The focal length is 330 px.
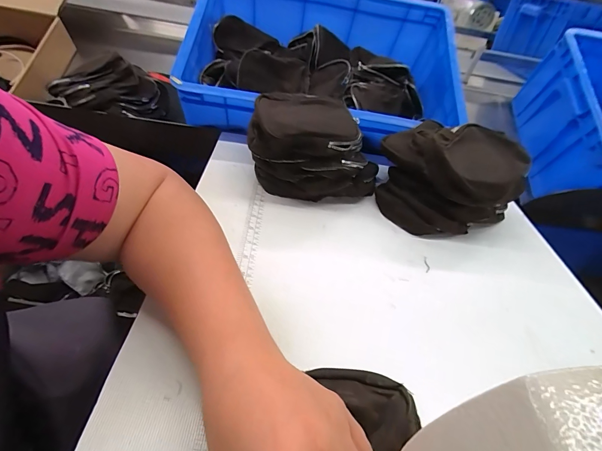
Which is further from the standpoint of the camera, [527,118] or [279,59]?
[527,118]

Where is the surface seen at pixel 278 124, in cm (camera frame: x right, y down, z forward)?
(-2.8, -12.9, 41.4)

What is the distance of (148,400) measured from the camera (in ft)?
0.84

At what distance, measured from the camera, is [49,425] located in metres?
0.31

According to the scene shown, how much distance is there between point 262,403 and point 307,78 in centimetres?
62.0

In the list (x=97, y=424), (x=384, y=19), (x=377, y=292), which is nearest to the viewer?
(x=97, y=424)

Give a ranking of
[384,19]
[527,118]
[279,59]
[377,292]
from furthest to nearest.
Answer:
[527,118] > [384,19] > [279,59] > [377,292]

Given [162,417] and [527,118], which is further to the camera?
[527,118]

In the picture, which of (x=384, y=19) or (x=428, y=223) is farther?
(x=384, y=19)

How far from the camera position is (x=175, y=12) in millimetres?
882

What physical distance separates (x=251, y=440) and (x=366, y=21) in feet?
2.79

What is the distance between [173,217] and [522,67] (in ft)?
3.62

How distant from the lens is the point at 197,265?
0.879 ft

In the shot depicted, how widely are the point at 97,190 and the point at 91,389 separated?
215 millimetres

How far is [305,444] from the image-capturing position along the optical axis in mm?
177

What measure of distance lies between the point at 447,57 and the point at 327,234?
0.54m

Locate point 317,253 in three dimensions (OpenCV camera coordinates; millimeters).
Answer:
(21, 35, 411)

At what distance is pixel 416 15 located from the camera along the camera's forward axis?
28.95 inches

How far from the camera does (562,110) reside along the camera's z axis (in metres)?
0.74

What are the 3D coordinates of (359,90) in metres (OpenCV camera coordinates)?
(0.112, -0.261, 0.629)

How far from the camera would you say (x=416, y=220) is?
0.46 meters

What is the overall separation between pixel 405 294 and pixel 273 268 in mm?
157

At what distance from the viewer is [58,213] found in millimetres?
234
